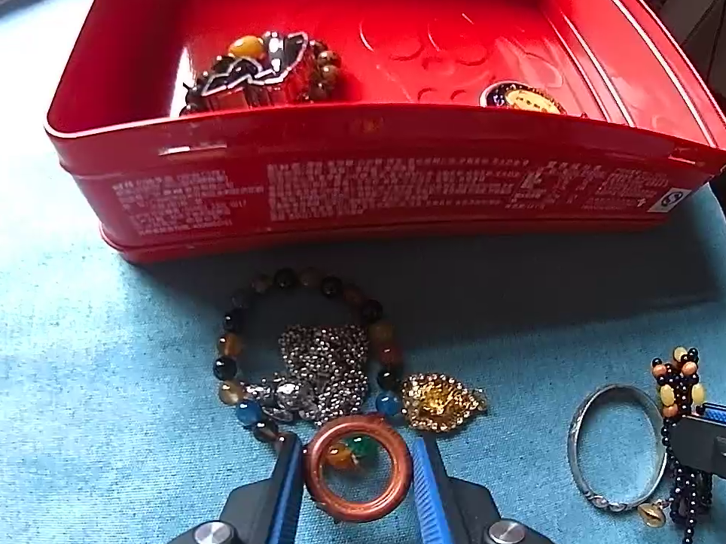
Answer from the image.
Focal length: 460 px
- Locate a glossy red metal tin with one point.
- <381, 184>
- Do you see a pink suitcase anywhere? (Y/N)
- N
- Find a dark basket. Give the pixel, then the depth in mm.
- Dark basket not found
